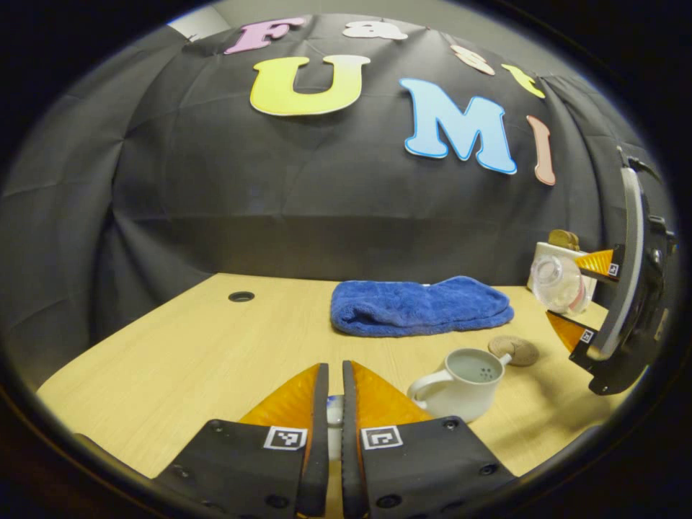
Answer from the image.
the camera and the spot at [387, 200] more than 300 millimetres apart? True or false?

true

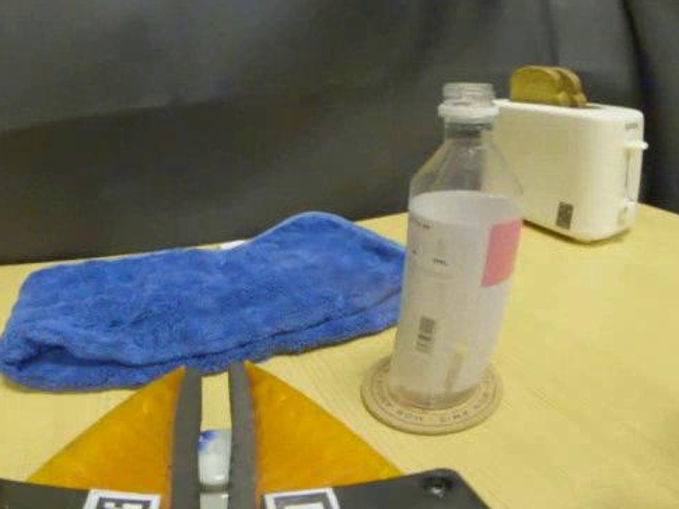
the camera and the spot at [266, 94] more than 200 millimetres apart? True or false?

true

